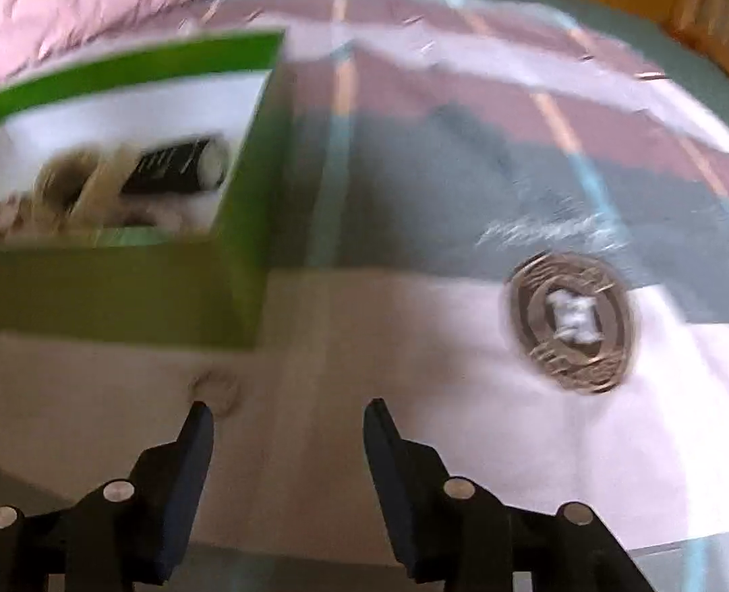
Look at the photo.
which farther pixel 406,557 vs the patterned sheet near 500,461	the patterned sheet near 500,461
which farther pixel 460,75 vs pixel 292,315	pixel 460,75
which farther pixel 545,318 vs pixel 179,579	pixel 545,318
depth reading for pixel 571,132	30.7 centimeters
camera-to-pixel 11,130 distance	24.9 centimeters
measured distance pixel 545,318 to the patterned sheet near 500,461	7.6 centimeters
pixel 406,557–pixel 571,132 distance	34.9 centimeters
